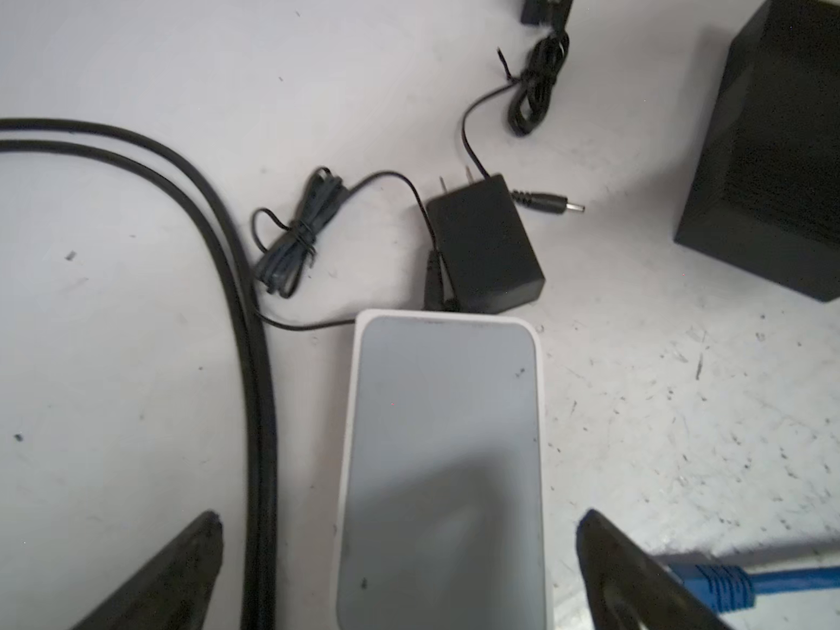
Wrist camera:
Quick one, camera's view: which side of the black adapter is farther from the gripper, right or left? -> Right
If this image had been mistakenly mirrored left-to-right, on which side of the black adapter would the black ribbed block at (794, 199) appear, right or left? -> Left
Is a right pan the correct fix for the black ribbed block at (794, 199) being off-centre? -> Yes
